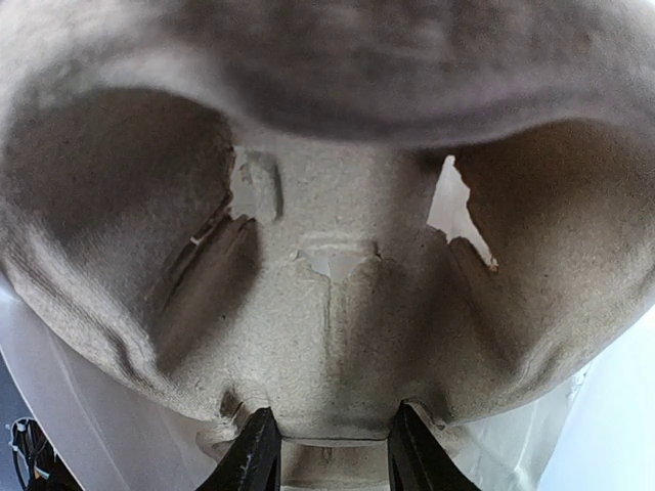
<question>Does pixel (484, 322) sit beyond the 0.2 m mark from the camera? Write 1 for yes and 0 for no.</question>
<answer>0</answer>
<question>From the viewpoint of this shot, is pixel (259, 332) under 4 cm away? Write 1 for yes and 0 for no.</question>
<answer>0</answer>
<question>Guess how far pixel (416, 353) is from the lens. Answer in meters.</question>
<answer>about 0.087 m</answer>
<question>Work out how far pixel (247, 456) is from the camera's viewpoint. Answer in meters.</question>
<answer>about 0.065 m</answer>
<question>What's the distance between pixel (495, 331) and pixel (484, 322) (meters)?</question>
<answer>about 0.004 m</answer>
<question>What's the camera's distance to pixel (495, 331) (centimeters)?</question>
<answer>about 7.5 cm</answer>
